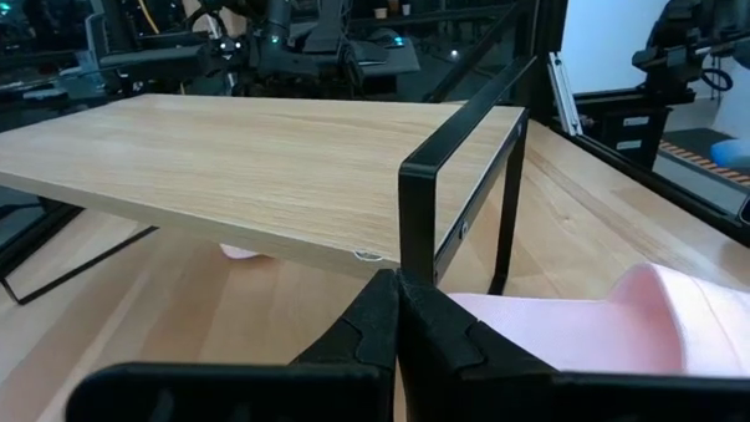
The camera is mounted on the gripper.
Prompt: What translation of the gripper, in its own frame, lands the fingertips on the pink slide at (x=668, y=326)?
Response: right by 0.156 m, then down by 0.071 m, then forward by 0.084 m

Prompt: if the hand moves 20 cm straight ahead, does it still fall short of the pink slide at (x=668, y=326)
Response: nope

